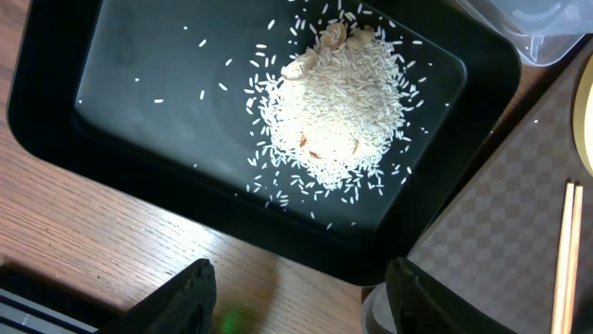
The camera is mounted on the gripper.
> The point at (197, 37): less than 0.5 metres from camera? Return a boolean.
True
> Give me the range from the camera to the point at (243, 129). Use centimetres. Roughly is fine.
Approx. 22 centimetres
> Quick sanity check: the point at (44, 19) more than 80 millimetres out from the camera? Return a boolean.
True
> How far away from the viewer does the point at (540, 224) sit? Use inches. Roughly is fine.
Approx. 10 inches
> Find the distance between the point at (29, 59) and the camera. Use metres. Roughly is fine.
Approx. 0.17 metres
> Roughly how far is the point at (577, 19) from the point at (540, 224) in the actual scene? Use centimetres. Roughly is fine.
Approx. 16 centimetres
